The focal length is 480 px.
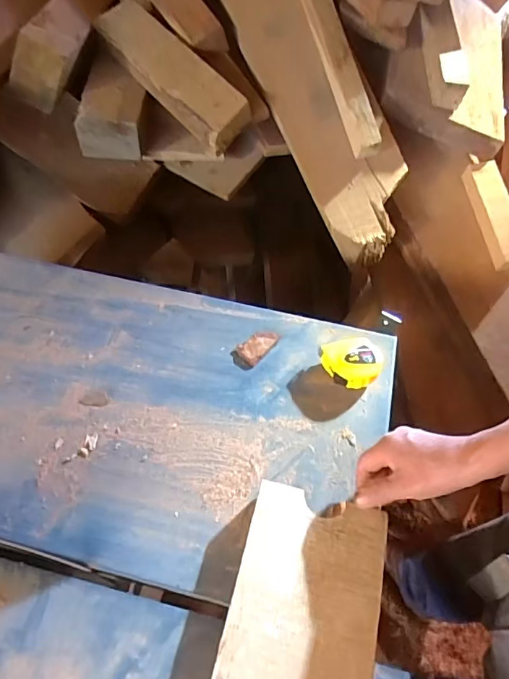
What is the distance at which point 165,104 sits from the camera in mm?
1012

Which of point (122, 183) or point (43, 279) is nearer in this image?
point (43, 279)

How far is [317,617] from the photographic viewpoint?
1.529 ft

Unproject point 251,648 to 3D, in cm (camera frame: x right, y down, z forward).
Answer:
(-0.2, 29.4, 45.2)

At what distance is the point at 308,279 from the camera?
58.29 inches

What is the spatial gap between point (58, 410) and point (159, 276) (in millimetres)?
622

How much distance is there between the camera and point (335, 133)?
3.084 ft

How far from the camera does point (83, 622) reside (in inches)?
19.61

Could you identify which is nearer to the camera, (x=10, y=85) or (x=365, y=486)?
(x=365, y=486)

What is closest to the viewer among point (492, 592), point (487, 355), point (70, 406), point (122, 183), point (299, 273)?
point (492, 592)

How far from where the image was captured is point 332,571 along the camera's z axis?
1.607ft

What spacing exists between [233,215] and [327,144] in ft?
1.414

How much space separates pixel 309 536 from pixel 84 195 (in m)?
0.953

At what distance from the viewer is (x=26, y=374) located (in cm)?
67.2

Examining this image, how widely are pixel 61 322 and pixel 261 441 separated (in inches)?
14.03

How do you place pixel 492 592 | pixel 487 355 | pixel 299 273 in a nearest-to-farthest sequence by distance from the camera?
pixel 492 592 → pixel 487 355 → pixel 299 273

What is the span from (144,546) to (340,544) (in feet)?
0.722

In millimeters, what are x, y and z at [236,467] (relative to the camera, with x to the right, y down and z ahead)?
(-23, 159, 595)

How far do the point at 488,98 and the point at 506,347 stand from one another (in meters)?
0.495

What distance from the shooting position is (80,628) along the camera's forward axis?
0.495 m

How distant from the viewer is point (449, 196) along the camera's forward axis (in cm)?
102.7

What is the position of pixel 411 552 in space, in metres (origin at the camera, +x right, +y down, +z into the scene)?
(0.367, 0.498, 1.115)
